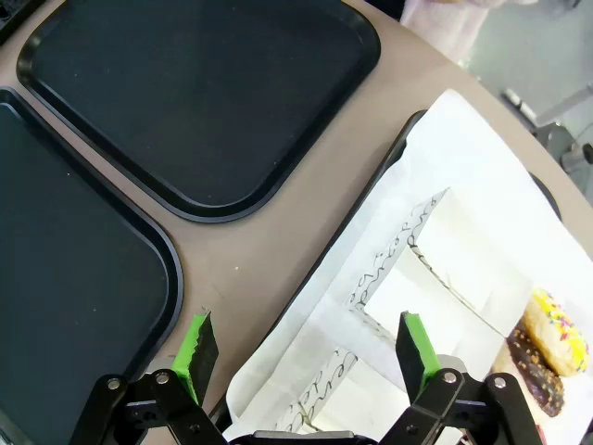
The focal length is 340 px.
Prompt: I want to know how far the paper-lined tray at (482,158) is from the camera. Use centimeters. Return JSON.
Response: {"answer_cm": 26.2}

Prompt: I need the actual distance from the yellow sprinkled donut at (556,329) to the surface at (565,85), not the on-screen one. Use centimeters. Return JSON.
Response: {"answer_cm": 182.2}

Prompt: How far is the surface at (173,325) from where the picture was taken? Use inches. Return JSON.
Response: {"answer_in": 9.2}

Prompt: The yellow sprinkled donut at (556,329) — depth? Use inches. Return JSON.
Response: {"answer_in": 8.1}

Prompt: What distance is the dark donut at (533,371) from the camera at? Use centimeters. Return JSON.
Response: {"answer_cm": 20.6}

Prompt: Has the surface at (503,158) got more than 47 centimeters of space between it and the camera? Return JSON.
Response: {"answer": false}

